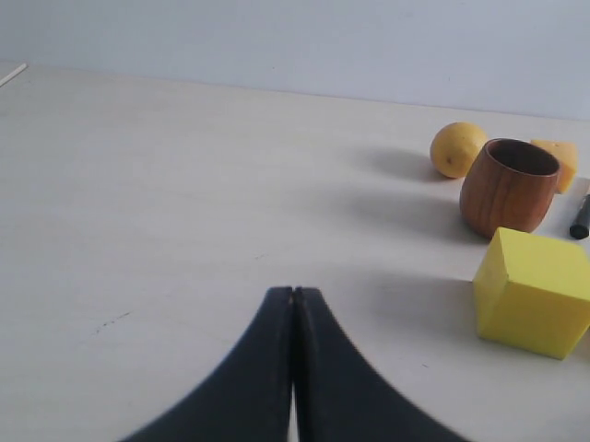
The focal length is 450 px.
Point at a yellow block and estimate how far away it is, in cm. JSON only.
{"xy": [534, 291], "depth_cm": 29.1}
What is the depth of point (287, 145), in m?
0.544
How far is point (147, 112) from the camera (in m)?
0.584
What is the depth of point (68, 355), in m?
0.295
